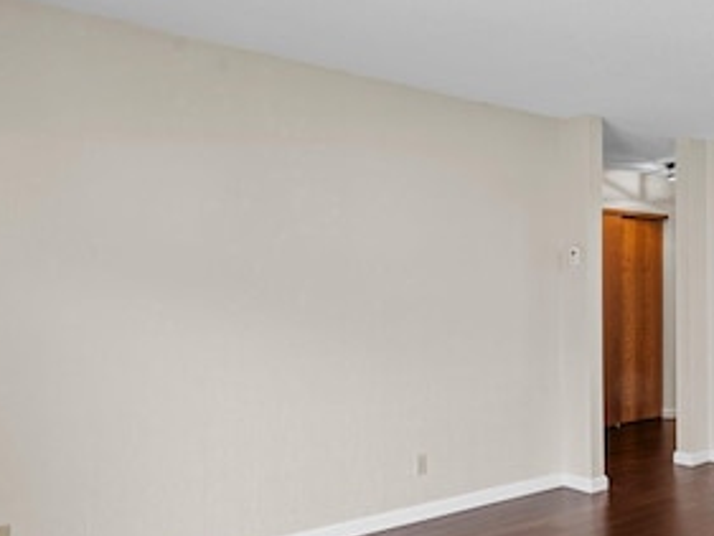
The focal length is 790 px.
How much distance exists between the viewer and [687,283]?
5.77 metres

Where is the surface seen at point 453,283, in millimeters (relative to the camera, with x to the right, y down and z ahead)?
(620, 96, 4952)

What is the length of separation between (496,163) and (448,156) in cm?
41

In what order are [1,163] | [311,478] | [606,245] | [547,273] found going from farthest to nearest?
[606,245] > [547,273] > [311,478] > [1,163]

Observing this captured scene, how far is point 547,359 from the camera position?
5353mm

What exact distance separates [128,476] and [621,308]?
5231 millimetres

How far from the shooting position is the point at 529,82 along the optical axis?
14.8 ft

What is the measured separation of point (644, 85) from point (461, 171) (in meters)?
1.25

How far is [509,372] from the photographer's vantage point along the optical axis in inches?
204

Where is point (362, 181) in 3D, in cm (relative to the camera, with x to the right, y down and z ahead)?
(6, -49, 460)

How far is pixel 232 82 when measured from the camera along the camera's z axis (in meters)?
4.22

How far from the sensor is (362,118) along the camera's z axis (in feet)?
15.2

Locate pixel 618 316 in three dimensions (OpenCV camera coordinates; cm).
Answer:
(261, 48, 756)

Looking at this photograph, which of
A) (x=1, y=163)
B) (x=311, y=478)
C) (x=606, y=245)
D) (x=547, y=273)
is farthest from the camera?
(x=606, y=245)

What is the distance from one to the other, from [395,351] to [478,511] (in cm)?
116

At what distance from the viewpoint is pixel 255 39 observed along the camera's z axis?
4047mm

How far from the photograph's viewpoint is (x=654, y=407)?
7852 mm

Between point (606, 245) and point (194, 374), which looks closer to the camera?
point (194, 374)

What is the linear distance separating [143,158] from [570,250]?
2787 millimetres

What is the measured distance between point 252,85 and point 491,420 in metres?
2.51

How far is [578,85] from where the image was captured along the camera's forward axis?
14.7ft

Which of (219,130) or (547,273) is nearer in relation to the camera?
(219,130)

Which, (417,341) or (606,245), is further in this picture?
(606,245)
